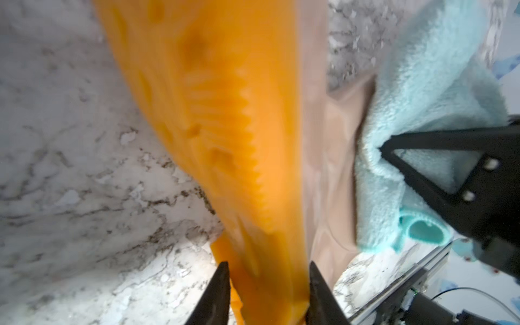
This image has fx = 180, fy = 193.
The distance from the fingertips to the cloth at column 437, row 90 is 15 cm.
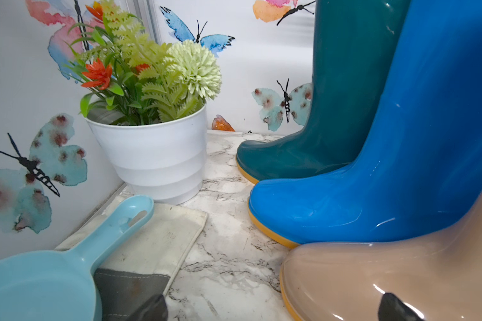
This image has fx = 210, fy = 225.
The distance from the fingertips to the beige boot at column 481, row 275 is 14 cm.
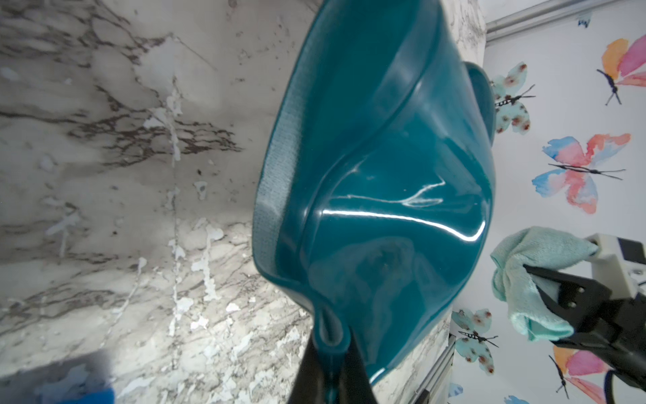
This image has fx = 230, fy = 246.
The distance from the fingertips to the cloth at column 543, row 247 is 33 cm.
